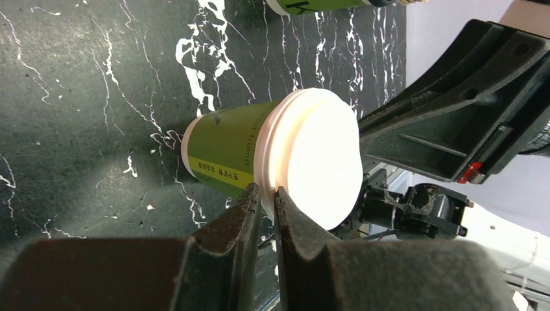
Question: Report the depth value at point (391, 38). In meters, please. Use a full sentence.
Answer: From the lens, point (391, 38) is about 0.525 meters away.

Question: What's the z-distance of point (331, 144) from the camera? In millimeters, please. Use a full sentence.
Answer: Looking through the camera, point (331, 144) is about 166 millimeters away.

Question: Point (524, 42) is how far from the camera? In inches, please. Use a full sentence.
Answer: In this image, the depth of point (524, 42) is roughly 6.3 inches.

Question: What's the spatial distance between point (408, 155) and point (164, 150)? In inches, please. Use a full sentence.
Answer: The real-world distance between point (408, 155) and point (164, 150) is approximately 7.2 inches.

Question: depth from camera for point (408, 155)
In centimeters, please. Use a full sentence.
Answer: The depth of point (408, 155) is 20.2 centimeters.

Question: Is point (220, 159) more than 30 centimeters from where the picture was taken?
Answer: no

